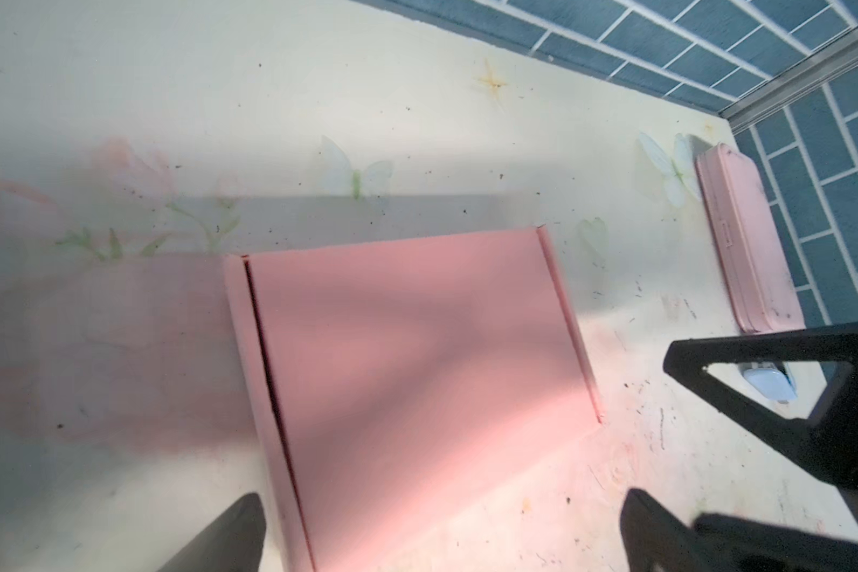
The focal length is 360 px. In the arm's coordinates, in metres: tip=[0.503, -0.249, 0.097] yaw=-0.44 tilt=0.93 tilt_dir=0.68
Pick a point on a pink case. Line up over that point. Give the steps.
Pink case: at (764, 301)
Where the gripper would land: (381, 491)
Gap right in the image ≈ 0.401 m
Gap up in the image ≈ 0.132 m
Image right, in the arm's axes = (cos(yaw), sin(yaw)) = (cos(-0.44), sin(-0.44)) = (0.905, -0.426)
Image up, in the arm's axes = (-sin(yaw), cos(yaw)) = (0.426, 0.905)
Move = gap right × image right + gap up × image up = 0.401 × (0.905, -0.426) + 0.132 × (0.426, 0.905) = (0.419, -0.051) m
Target = tip + move = (0.503, -0.249) + (0.419, -0.051) = (0.922, -0.300) m
Length of the move = √(0.419² + (-0.051)²) = 0.422 m
Lined up to begin with (within 0.02 m)? 0.422 ≥ 0.02, so no
